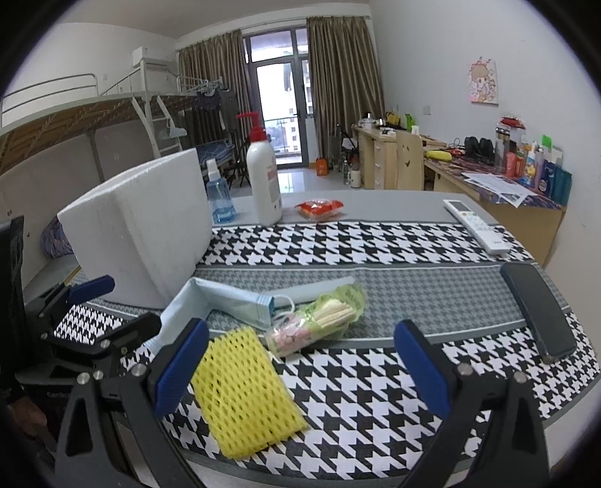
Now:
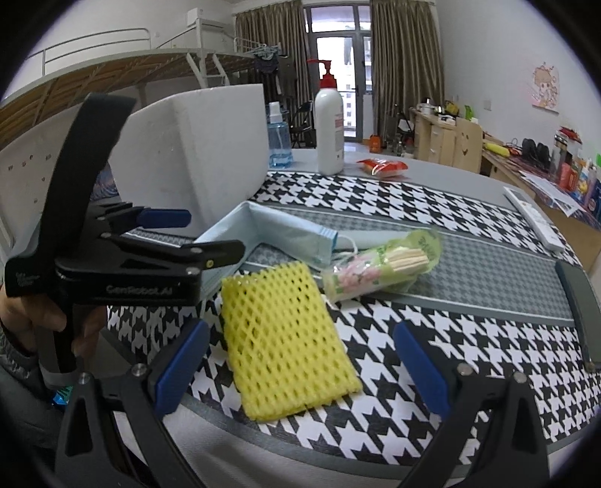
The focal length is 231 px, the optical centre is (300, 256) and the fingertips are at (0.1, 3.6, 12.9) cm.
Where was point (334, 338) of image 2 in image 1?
[281, 390]
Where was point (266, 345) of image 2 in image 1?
[228, 402]
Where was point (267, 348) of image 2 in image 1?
[229, 404]
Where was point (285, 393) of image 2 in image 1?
[248, 437]
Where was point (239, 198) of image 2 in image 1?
[189, 266]
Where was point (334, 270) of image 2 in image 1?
[274, 331]
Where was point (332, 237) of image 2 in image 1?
[267, 304]
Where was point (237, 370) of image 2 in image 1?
[210, 423]
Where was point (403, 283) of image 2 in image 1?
[335, 333]
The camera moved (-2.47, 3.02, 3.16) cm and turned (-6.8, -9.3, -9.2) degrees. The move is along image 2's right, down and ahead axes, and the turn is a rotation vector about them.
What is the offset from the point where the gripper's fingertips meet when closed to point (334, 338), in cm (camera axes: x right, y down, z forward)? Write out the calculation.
Same point in image 1: (281, 390)
Lens distortion: too large to triangulate
Estimated depth ≈ 13.3 cm
Right of the camera ≈ 2.1 cm
Down from the camera ≈ 5.0 cm
From the fingertips = (right, down, depth) − fingertips = (2.1, 5.0, 13.3) − (0.1, 3.6, 12.9) = (2.0, 1.4, 0.4) cm
If I closed now, would that point be between the fingertips? maybe
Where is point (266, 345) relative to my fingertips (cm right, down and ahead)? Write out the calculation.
Same point in image 1: (228, 402)
Lens distortion: too large to triangulate
Estimated depth ≈ 13.3 cm
Right of the camera ≈ -2.1 cm
Down from the camera ≈ 5.5 cm
From the fingertips = (right, down, depth) − fingertips = (-2.1, 5.5, 13.3) − (0.1, 3.6, 12.9) = (-2.2, 1.9, 0.4) cm
If I closed now, would that point be between the fingertips? no
